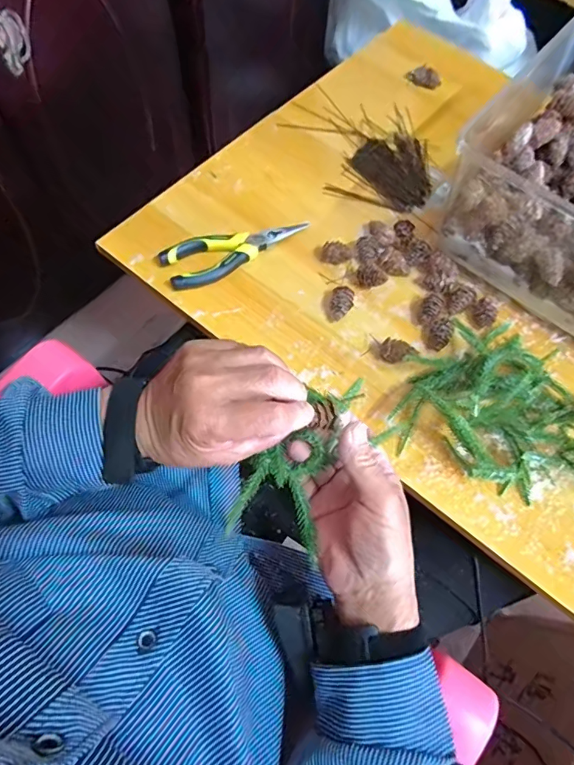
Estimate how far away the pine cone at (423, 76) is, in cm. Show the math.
Opposite edges: (406, 73), (441, 82)
Actual size across the view ≈ 4.9 cm
Size in the image = √((441 - 406)² + (82 - 73)²) = 36 px
Focal length ≈ 480 px
Depth = focal length × actual size / size in the image = 480 × 4.9 / 36 = 65.3 cm
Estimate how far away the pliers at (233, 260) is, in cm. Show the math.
Opposite edges: (166, 266), (294, 224)
Actual size across the view ≈ 14.2 cm
Size in the image = √((294 - 166)² + (266 - 224)²) = 135 px
Depth = focal length × actual size / size in the image = 480 × 14.2 / 135 = 50.5 cm
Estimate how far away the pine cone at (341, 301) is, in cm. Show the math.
Opposite edges: (337, 286), (337, 321)
Actual size across the view ≈ 3.6 cm
Size in the image = 321 - 286 = 35 px
Depth = focal length × actual size / size in the image = 480 × 3.6 / 35 = 49.4 cm
